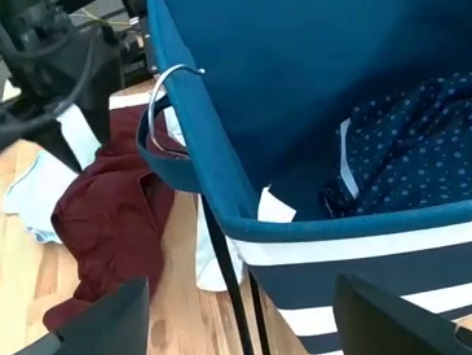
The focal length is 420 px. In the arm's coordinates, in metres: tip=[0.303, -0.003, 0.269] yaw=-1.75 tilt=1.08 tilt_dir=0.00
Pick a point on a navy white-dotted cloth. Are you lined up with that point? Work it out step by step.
Navy white-dotted cloth: at (459, 127)
Spot straight below the gripper: below the image
Offset right in the image ≈ 0.154 m
Offset up in the image ≈ 0.236 m
Image right, in the arm's axes = (cos(yaw), sin(yaw)) = (cos(-1.75), sin(-1.75)) = (-0.178, -0.984)
Image up, in the arm's axes = (-sin(yaw), cos(yaw)) = (0.984, -0.178)
Move = offset right × image right + offset up × image up = 0.154 × (-0.178, -0.984) + 0.236 × (0.984, -0.178) = (0.205, -0.194) m
New position = tip + move = (0.303, -0.003) + (0.205, -0.194) = (0.508, -0.197) m
Length of the move = √(0.205² + (-0.194)²) = 0.282 m
Lined up (within 0.02 m)? 0.282 ≥ 0.02, so no
